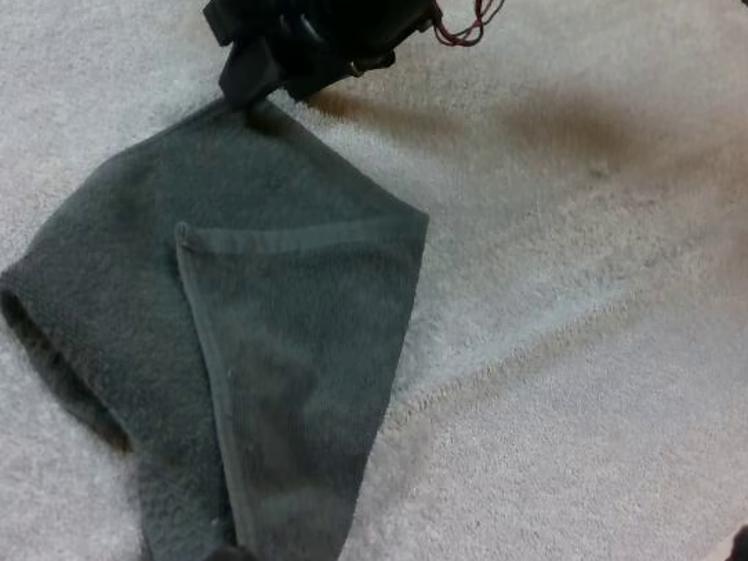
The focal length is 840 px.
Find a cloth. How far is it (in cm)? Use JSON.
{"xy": [213, 298], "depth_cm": 41.9}
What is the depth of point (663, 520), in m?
0.44
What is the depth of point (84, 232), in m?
0.42
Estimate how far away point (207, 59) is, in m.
0.52
